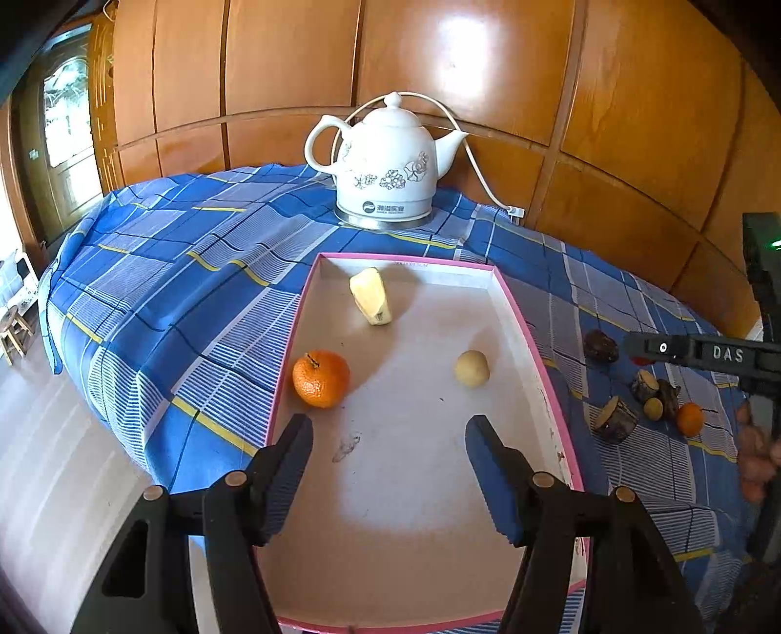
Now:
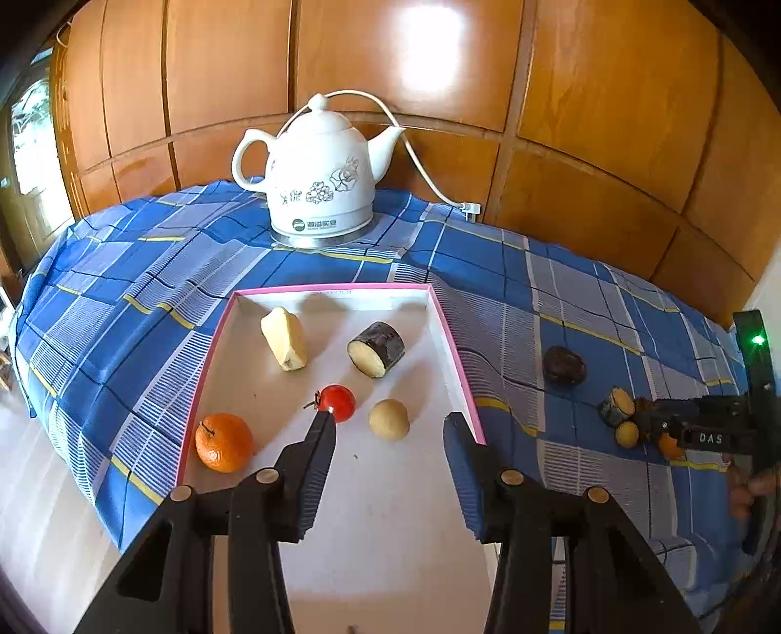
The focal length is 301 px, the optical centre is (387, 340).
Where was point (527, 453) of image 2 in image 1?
[578, 411]
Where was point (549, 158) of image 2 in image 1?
[587, 173]
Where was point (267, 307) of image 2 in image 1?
[347, 272]
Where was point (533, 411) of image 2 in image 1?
[578, 380]
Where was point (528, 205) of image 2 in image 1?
[566, 213]
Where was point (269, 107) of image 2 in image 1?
[331, 99]
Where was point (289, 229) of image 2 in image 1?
[358, 210]
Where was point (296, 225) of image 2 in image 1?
[366, 206]
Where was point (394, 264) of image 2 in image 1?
[458, 249]
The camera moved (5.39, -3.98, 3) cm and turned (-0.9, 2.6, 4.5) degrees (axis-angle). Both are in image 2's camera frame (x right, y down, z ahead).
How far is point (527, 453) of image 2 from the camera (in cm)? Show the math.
Match in image 1: (578, 411)
Lens distortion: too large to triangulate
Estimated depth ≈ 18.2 cm
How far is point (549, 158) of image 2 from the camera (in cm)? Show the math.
Match in image 1: (587, 173)
Lens distortion: too large to triangulate
Estimated depth ≈ 37.1 cm
